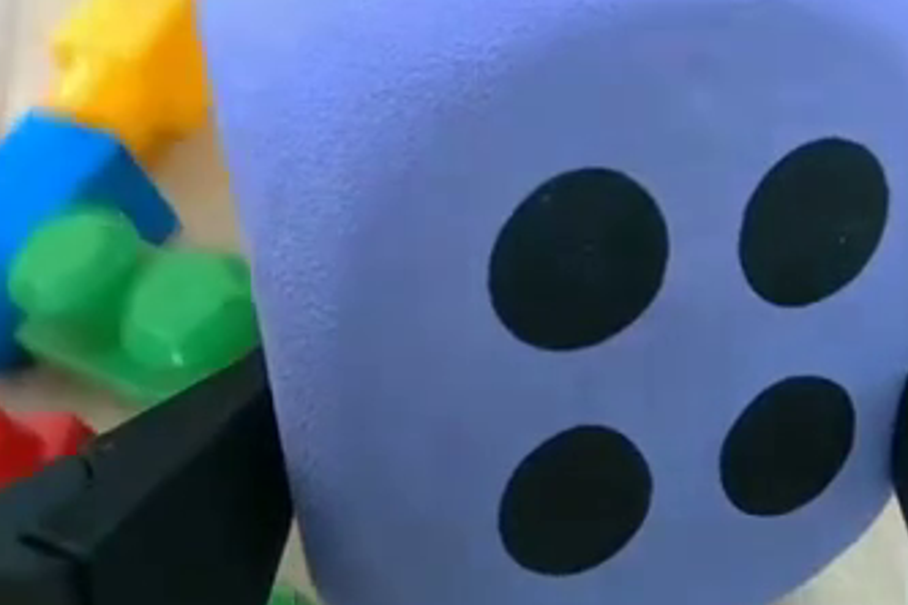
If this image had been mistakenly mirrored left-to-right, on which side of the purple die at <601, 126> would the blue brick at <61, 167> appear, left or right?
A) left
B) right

B

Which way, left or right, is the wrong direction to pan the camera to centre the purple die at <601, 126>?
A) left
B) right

A

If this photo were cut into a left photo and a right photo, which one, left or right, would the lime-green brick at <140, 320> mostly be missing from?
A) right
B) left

A

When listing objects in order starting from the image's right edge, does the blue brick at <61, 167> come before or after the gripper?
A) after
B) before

A

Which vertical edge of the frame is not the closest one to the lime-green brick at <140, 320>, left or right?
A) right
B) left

A

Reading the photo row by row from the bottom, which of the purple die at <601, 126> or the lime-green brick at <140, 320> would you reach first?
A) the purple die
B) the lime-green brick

B

